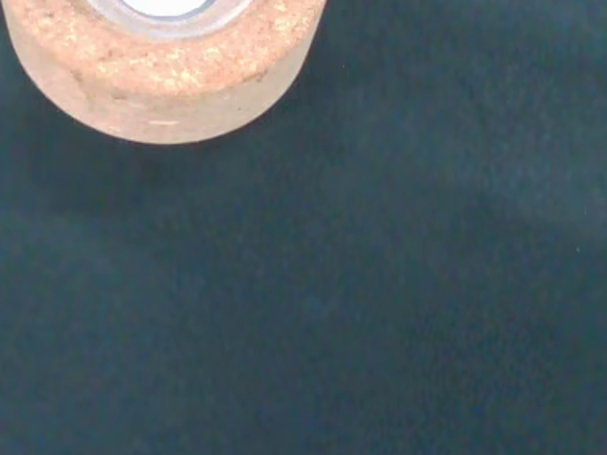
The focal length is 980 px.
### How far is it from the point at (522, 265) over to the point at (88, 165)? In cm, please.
10.9

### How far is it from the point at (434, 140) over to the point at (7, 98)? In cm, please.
10.8

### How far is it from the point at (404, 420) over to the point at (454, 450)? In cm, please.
1.3

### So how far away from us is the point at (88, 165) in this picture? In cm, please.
23.3

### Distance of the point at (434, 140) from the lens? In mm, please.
253

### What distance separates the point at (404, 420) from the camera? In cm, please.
22.9

